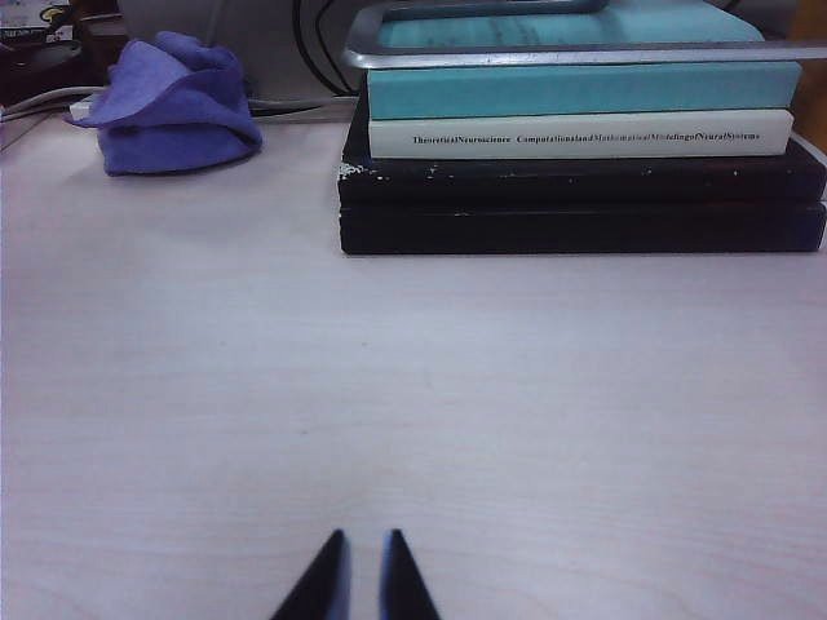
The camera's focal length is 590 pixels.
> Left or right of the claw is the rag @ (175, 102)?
Left, no doubt.
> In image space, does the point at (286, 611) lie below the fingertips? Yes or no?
Yes.
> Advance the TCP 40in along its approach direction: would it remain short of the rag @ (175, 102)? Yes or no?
no
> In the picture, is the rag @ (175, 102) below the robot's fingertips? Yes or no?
No.
